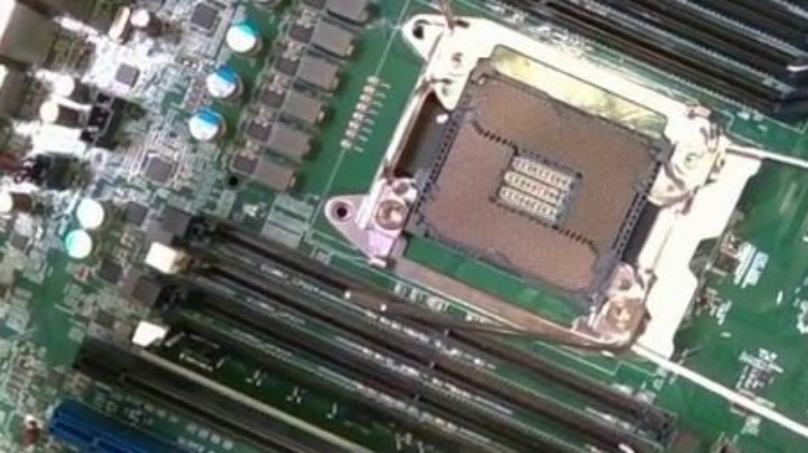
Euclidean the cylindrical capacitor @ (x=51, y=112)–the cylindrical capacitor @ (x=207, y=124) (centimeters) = 4.4
